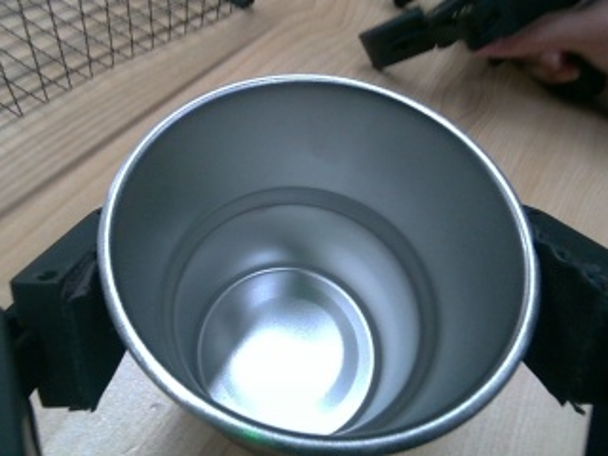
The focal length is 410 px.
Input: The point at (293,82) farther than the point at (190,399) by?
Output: Approx. 4.1 cm
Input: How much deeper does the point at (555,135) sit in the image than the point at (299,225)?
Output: Approx. 12.8 cm
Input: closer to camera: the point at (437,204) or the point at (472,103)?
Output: The point at (437,204)
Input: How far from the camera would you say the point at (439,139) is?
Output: Approx. 9.5 cm
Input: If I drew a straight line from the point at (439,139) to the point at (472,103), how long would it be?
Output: Approx. 18.5 cm
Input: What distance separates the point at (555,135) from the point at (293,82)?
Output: Approx. 21.9 cm
